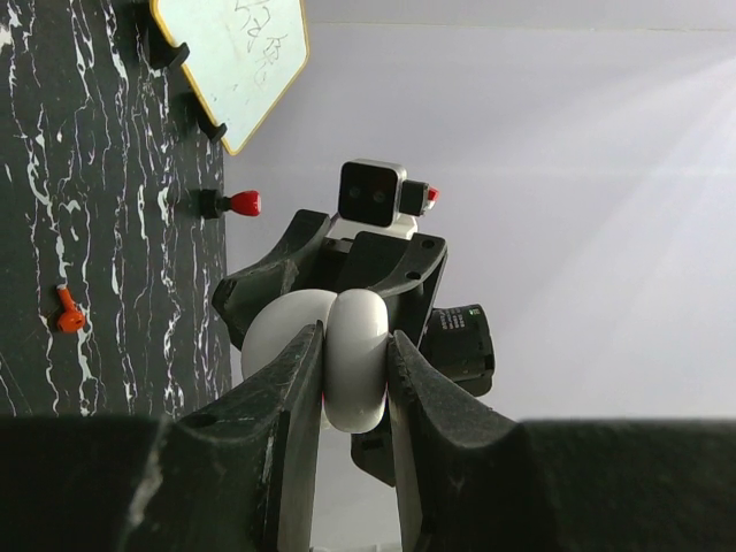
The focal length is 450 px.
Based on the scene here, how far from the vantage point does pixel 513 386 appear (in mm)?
778

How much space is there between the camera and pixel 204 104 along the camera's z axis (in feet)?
1.766

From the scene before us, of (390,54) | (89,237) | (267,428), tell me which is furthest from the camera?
(390,54)

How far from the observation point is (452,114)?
2.499 feet

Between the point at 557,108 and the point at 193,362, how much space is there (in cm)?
70.2

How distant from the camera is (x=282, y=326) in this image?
152 mm

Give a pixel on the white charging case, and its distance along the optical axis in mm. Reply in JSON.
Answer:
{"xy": [345, 357], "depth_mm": 135}

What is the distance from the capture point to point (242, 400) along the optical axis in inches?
3.40

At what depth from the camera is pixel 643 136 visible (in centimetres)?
76.4

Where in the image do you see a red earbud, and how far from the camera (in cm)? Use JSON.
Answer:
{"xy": [69, 311], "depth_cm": 30.8}

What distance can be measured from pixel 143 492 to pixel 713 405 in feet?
3.289

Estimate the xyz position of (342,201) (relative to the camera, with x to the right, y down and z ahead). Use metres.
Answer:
(-0.012, -0.054, 0.319)

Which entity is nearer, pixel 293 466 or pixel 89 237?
pixel 293 466

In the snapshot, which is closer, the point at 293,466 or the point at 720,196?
the point at 293,466

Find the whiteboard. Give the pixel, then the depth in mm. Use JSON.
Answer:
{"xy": [242, 52], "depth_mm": 550}

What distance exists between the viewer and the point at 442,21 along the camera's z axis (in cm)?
75.5

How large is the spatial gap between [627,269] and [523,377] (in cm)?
25.8

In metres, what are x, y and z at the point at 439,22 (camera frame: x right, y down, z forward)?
(0.136, -0.434, 0.756)

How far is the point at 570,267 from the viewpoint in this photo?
0.770m

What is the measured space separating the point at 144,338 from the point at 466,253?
0.525m
